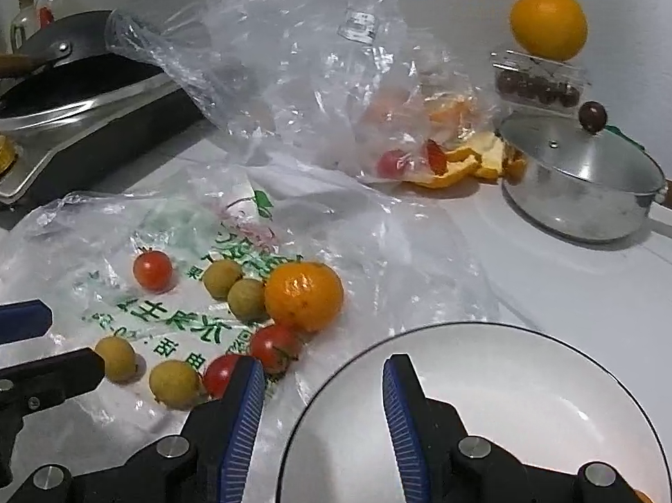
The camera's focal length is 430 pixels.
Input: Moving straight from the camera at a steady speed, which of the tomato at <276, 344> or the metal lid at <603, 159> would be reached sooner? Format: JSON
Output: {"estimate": "the tomato"}
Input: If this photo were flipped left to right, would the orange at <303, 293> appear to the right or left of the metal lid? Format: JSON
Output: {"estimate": "right"}
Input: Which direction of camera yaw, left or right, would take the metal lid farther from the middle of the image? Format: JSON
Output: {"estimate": "left"}
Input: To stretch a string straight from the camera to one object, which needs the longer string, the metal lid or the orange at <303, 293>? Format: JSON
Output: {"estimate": "the metal lid"}
